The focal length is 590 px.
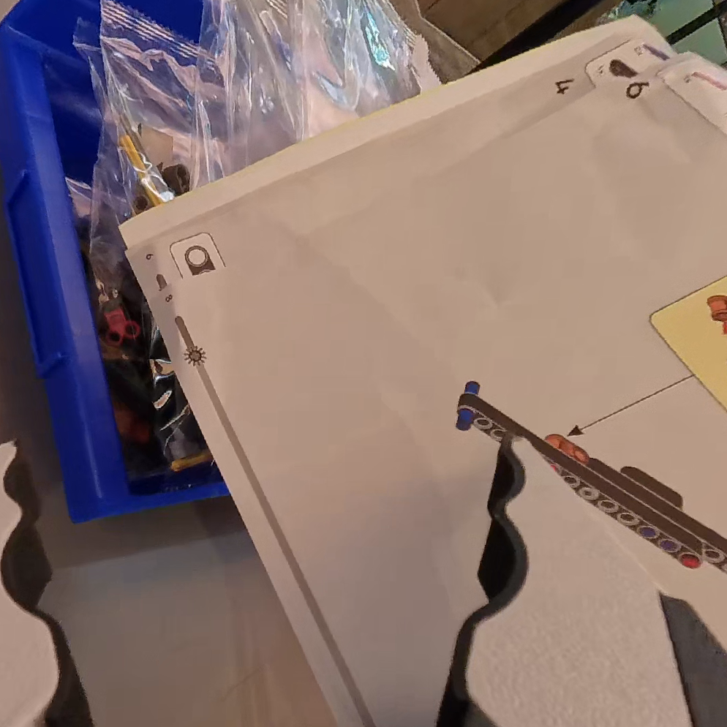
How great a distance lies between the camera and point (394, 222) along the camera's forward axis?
7.81 inches

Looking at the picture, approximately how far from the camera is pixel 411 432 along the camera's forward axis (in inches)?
6.42

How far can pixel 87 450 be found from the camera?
0.684 feet

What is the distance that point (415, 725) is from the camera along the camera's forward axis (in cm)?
12.3

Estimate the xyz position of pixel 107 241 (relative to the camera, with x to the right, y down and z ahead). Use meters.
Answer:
(-0.114, -0.050, 0.258)

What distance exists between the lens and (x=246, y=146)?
0.25m

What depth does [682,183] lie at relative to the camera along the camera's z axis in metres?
0.20

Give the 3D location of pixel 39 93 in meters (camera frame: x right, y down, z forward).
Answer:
(-0.136, -0.107, 0.252)

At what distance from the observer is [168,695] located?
242 millimetres

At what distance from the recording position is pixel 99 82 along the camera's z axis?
25.7cm

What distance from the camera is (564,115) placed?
21.8 centimetres

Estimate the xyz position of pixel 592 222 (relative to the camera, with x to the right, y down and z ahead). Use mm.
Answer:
(63, -36, 197)
